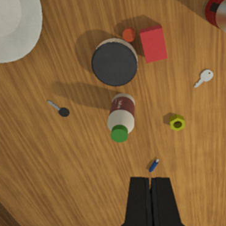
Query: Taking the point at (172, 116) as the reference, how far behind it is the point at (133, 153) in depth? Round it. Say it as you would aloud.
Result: Eight centimetres.
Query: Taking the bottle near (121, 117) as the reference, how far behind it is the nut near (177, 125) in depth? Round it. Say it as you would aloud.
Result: Nine centimetres.
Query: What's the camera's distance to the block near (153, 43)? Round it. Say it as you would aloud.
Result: Thirty-four centimetres.
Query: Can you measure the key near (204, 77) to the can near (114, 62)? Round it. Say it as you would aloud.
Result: Nineteen centimetres.
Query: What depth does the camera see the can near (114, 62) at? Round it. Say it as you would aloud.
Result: Thirty-seven centimetres.
